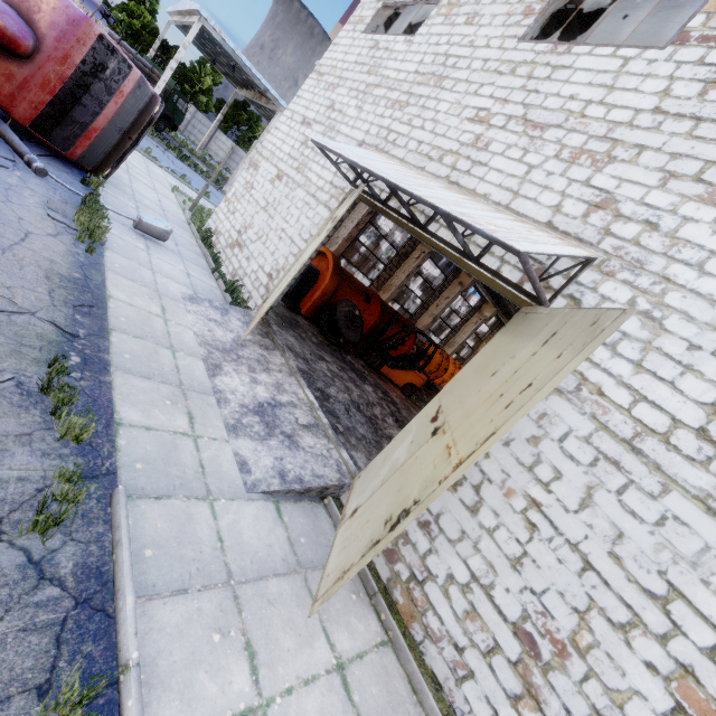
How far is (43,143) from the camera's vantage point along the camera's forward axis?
9500 mm

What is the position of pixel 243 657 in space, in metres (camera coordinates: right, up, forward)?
(-1.01, -2.63, 3.14)

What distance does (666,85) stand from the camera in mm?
5105

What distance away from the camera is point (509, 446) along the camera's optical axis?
4805 millimetres

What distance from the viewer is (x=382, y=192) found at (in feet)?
26.6

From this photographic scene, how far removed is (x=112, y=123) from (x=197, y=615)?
11.6 metres

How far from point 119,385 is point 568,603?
5941 mm

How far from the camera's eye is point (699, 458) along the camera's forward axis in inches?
145

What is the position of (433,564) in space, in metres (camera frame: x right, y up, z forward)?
(1.03, -2.83, 4.90)

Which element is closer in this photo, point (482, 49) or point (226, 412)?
point (226, 412)

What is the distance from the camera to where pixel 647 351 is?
424 centimetres

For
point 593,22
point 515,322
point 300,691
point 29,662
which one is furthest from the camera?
point 593,22

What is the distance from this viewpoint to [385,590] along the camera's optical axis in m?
5.12

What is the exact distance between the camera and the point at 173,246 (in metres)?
10.3

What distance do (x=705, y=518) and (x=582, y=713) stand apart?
7.59 feet

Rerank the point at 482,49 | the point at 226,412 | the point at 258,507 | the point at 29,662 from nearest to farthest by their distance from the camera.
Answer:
the point at 29,662, the point at 258,507, the point at 226,412, the point at 482,49

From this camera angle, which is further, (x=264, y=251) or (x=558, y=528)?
(x=264, y=251)

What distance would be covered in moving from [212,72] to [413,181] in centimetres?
5779

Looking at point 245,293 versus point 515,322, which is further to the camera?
point 245,293

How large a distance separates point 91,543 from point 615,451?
5352mm

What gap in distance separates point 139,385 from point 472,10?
1065 centimetres

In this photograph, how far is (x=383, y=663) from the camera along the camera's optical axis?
4.11 m

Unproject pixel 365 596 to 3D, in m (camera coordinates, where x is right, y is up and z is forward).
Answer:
(0.10, -3.16, 4.74)
